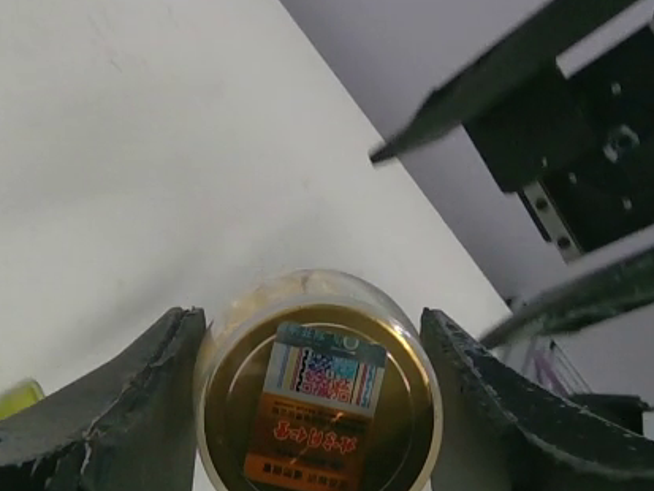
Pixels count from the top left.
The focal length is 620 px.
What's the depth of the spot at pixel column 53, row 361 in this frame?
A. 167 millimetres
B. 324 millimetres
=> B
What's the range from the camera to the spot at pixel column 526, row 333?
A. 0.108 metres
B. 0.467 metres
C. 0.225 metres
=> C
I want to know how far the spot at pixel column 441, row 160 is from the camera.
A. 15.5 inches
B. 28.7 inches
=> B
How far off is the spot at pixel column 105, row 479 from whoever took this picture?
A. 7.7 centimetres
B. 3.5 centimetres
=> A
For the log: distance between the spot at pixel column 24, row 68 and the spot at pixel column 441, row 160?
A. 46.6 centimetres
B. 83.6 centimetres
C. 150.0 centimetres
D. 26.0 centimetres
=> A
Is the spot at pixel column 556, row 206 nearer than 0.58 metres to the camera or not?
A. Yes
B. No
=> A
